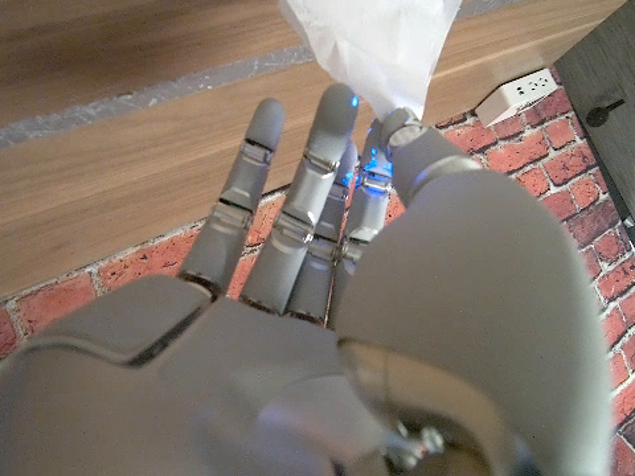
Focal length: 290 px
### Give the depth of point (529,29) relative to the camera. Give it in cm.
39.9cm.

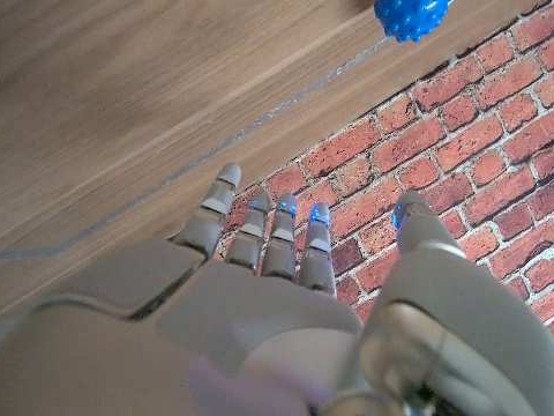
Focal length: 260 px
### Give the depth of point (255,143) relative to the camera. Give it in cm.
39.1cm.

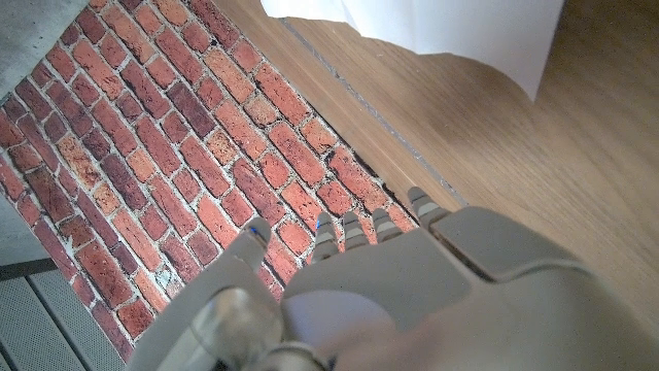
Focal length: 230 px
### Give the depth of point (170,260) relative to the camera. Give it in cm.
62.1cm.

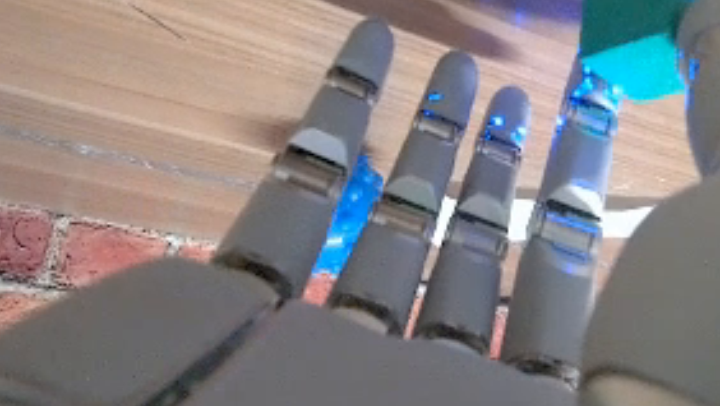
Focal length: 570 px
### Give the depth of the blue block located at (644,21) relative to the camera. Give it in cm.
11.5cm.

